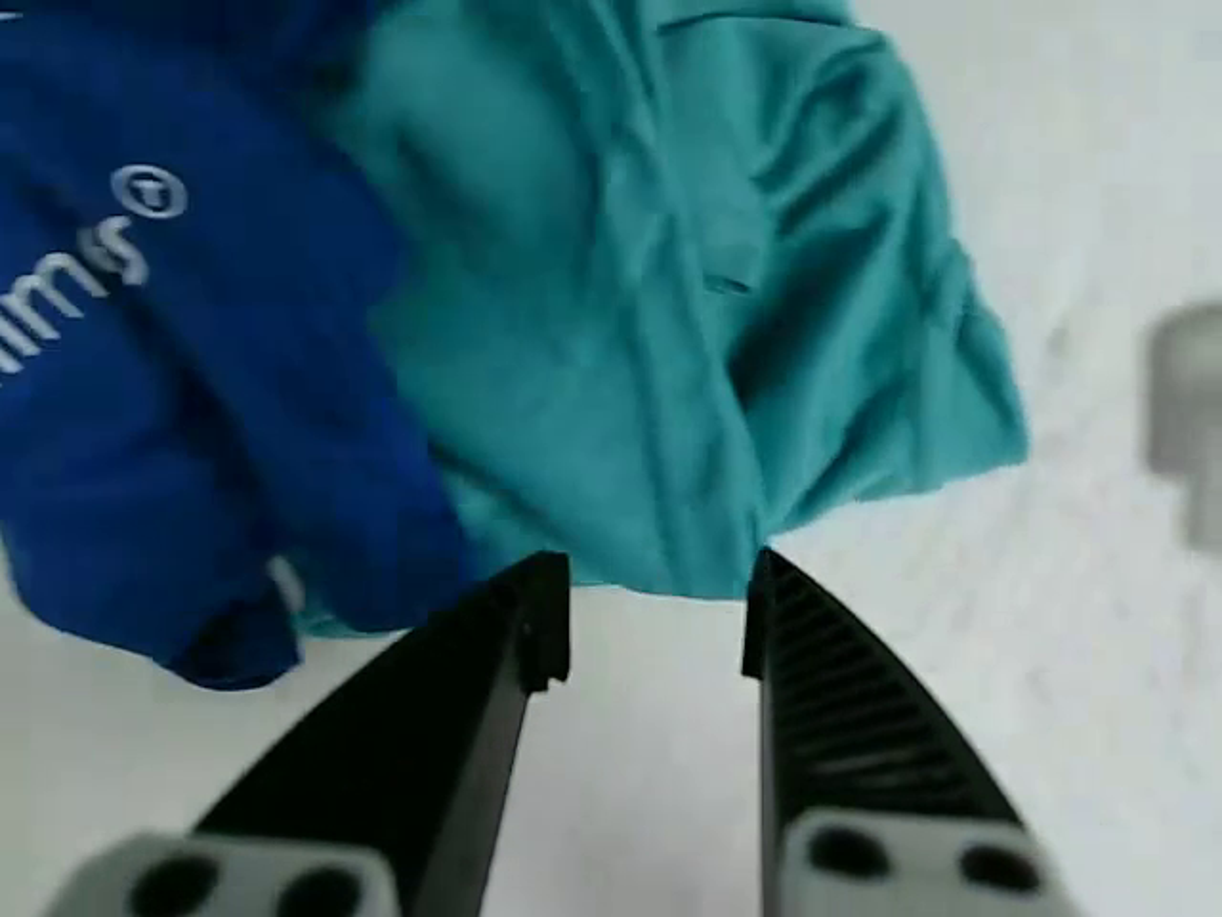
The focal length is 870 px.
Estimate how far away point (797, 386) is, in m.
0.200
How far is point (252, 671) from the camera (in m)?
0.236
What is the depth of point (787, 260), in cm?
20.6
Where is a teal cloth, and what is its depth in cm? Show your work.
Location: (690, 323)
Endpoints: (393, 363), (940, 168)
Apparent size = sqrt((940 - 393)^2 + (363 - 168)^2) = 581 px
Real size ≈ 13.7 cm
Distance from the camera = focal length * real size / apparent size = 870 * 13.7 / 581 = 20.5 cm
